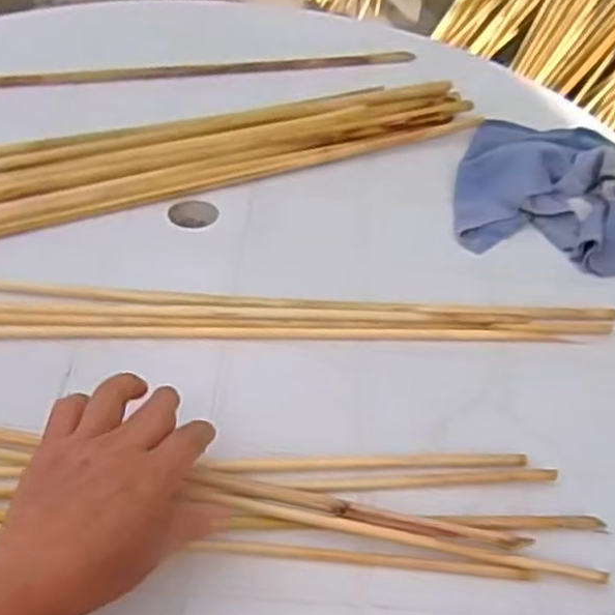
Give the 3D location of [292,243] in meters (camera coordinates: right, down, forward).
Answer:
(-0.012, -0.051, 0.646)

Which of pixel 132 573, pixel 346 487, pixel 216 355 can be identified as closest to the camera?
pixel 132 573

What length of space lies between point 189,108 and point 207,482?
17.40 inches

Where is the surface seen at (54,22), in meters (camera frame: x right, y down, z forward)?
(-0.281, -0.314, 0.906)

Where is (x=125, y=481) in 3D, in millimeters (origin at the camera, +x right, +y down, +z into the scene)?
(-88, 84, 369)

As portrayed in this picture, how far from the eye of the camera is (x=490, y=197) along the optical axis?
26.60 inches

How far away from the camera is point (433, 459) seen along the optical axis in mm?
480

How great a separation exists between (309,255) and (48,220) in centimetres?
20.8

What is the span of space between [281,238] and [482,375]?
0.21 meters

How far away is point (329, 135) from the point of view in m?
0.72

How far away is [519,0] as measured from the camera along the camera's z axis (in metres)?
1.80

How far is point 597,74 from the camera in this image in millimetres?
1641

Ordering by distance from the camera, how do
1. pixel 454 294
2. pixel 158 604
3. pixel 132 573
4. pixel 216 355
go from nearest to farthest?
pixel 132 573 → pixel 158 604 → pixel 216 355 → pixel 454 294

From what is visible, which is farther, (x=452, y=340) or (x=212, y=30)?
(x=212, y=30)

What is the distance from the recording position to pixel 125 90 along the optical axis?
77.5 centimetres

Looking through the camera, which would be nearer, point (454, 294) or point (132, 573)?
point (132, 573)

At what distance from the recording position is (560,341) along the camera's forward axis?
1.838ft

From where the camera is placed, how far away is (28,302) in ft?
1.82

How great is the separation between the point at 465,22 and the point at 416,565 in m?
1.75

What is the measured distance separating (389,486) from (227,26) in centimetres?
69.6

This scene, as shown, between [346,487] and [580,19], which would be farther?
[580,19]

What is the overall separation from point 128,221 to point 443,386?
0.950 ft

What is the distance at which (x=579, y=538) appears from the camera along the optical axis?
43.3 centimetres
